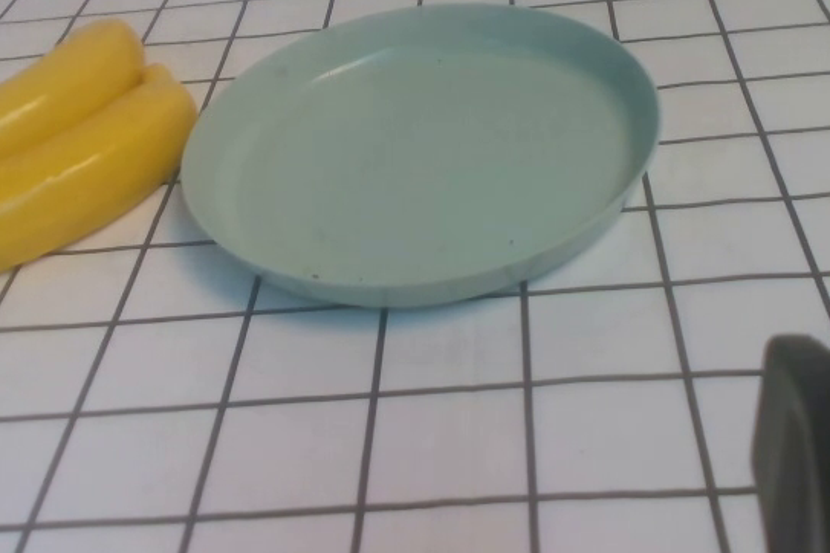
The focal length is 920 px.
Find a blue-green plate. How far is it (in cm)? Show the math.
Pixel: (422, 147)
Endpoints: (186, 203), (659, 109)
Size in pixels = sqrt((659 - 186)**2 + (203 - 109)**2) = 482 px
Real size ~ 18.8 cm
Depth = focal length * real size / size in pixels = 920 * 18.8 / 482 = 35.9 cm
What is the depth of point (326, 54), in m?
0.439
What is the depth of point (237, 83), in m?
0.416
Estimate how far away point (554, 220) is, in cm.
34.4
